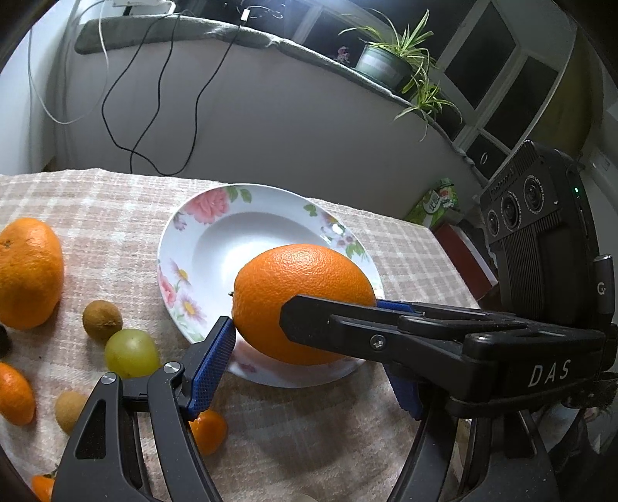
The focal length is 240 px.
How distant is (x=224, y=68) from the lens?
12.92 inches

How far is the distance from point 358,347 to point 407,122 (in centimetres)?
68.2

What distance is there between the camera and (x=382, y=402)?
157 mm

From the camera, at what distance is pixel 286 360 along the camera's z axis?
4.24 inches

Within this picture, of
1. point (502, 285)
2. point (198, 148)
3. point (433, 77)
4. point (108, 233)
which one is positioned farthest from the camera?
point (433, 77)

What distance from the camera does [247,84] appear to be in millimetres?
374

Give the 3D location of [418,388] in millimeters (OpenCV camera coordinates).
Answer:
(38, 44, 64)

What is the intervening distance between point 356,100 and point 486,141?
6.073 feet

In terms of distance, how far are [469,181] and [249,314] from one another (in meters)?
1.11

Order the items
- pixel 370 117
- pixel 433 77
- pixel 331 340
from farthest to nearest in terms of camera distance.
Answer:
pixel 433 77
pixel 370 117
pixel 331 340

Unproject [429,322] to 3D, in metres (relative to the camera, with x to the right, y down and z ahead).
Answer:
(0.037, 0.019, 0.061)

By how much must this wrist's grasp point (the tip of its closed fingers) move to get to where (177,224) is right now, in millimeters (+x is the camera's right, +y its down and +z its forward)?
(-89, -57, 18)

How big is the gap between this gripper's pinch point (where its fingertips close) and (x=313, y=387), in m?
0.06

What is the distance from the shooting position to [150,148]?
0.39 meters

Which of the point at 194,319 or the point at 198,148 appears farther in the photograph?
the point at 198,148

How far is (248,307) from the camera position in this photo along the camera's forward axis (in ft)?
0.34

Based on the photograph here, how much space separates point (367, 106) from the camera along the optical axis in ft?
1.59

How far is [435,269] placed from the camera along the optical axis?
34.7 cm

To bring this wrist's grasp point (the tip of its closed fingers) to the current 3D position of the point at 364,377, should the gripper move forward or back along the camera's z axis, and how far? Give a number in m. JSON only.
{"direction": "forward", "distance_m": 0.039}

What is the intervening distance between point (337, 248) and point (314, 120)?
406 millimetres

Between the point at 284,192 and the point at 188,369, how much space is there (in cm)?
18.8

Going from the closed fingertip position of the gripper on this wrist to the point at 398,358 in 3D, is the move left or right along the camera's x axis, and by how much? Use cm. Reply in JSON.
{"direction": "right", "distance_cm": 2.9}

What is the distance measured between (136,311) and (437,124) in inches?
32.49

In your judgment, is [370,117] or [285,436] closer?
[285,436]

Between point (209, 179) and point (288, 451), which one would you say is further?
point (209, 179)

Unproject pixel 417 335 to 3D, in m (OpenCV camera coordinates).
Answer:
(0.034, 0.023, 0.063)

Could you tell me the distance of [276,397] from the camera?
13.4 cm
